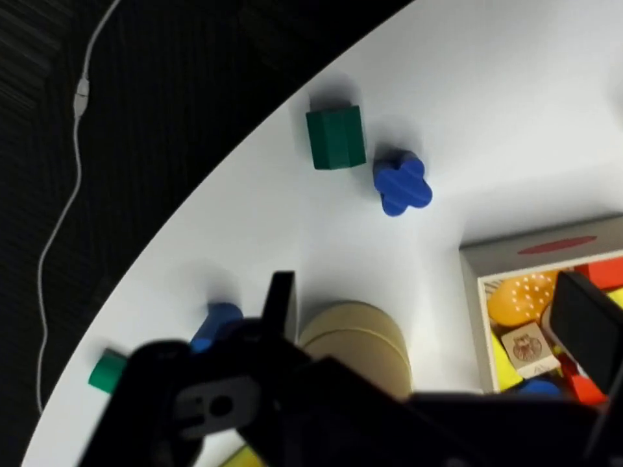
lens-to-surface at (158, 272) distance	40.6 cm
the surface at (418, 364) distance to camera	41.1 cm
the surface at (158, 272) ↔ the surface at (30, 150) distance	92.2 cm
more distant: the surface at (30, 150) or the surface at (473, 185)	the surface at (30, 150)
